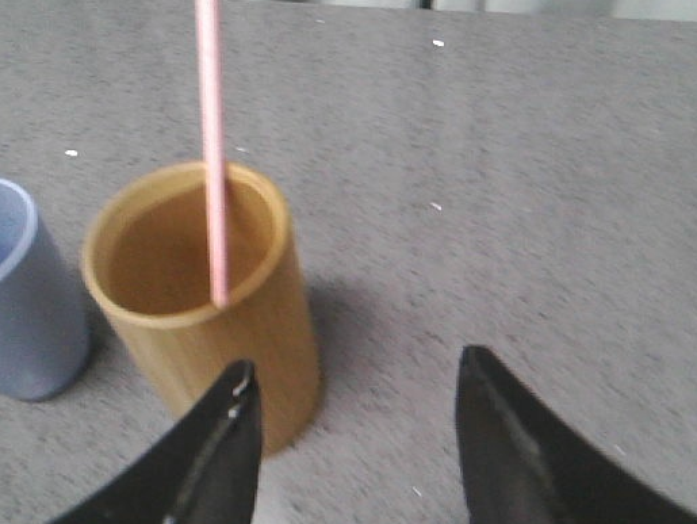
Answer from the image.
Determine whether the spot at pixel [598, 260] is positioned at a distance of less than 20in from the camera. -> Yes
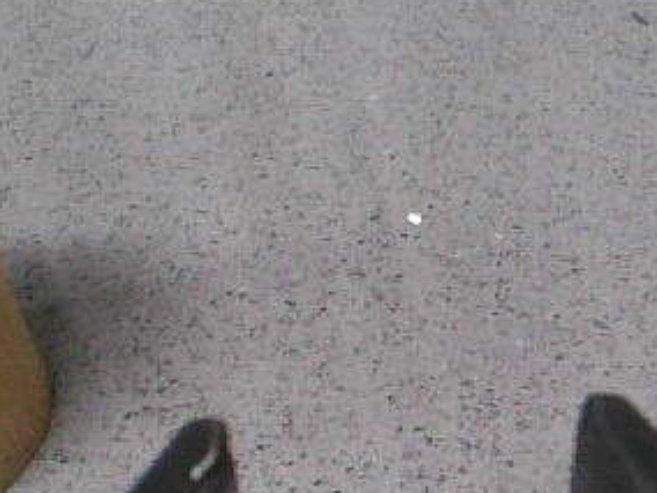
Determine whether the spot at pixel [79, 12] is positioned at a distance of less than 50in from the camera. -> Yes
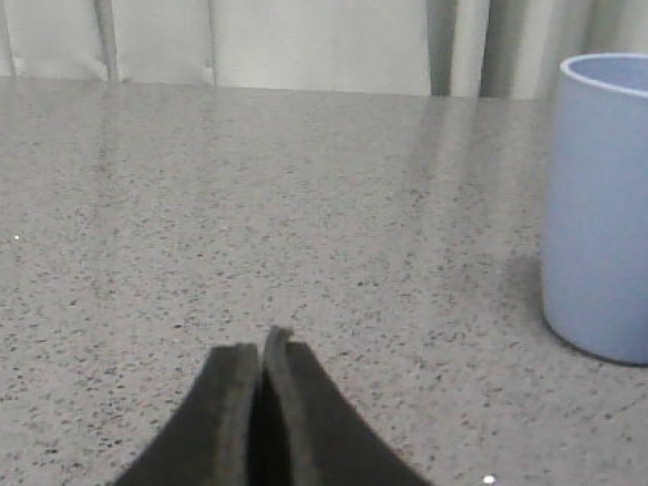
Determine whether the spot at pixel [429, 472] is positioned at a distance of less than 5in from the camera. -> No
